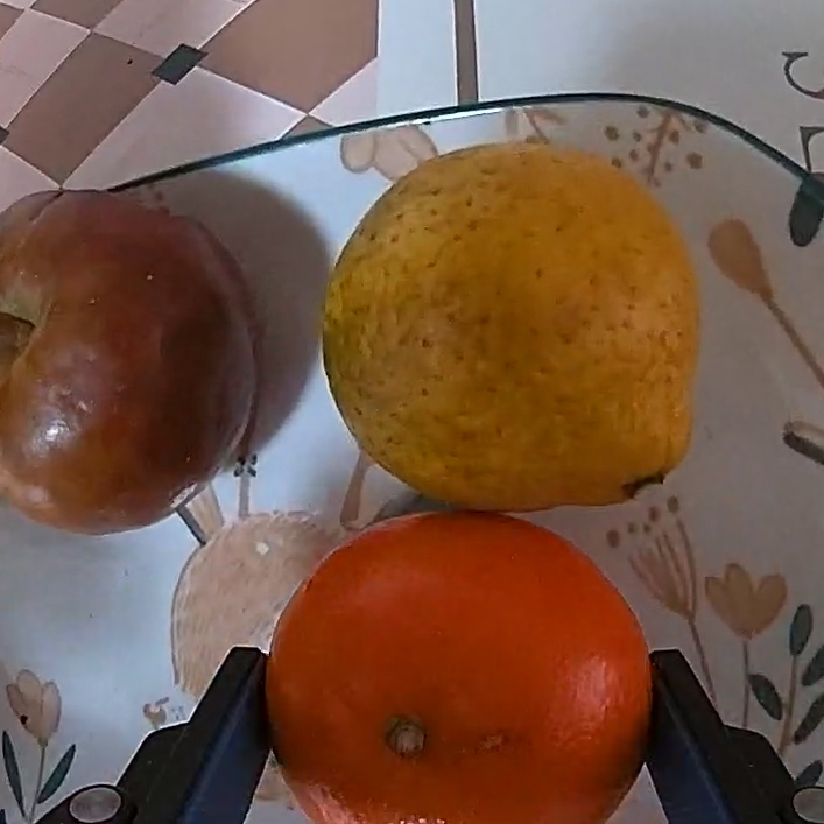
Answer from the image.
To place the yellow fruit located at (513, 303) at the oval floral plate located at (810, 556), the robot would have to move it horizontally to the right in the image.
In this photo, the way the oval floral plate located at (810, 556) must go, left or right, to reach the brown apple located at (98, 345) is left.
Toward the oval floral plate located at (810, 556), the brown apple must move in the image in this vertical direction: down.
